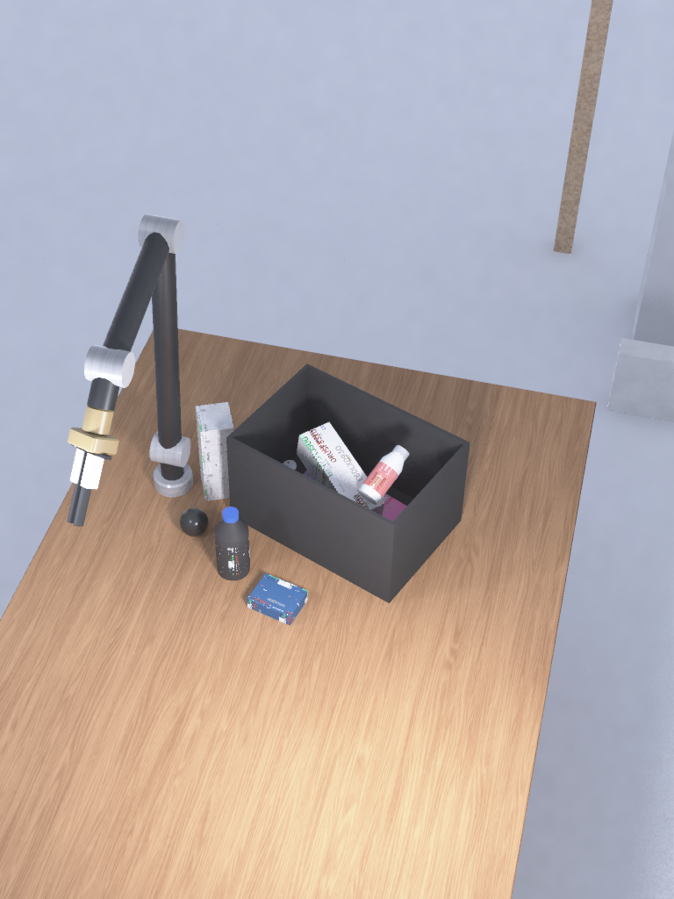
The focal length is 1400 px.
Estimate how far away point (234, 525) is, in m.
2.605
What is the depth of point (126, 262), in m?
4.479
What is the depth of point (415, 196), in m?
4.762
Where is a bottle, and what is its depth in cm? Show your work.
Pixel: (232, 546)
Opposite edges: (215, 544), (248, 542)
Apparent size = sqrt((248 - 215)**2 + (544 - 542)**2) = 33 px
True size ~ 6.2 cm
Depth = focal length * true size / apparent size = 1400 * 6.2 / 33 = 263.0 cm
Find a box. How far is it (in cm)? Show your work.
Pixel: (277, 599)
Opposite edges: (255, 589), (301, 609)
Apparent size = sqrt((301 - 255)**2 + (609 - 589)**2) = 50 px
True size ~ 9.6 cm
Depth = focal length * true size / apparent size = 1400 * 9.6 / 50 = 268.8 cm
